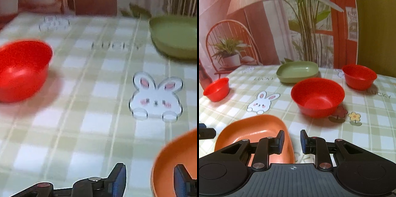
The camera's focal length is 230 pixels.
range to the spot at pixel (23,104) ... 30.4 cm
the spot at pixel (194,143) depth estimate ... 21.9 cm
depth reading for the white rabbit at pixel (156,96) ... 30.0 cm
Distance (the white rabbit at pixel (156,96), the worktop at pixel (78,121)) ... 10.5 cm
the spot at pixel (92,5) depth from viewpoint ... 55.9 cm
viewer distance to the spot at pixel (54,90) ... 32.3 cm
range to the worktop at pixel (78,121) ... 27.6 cm
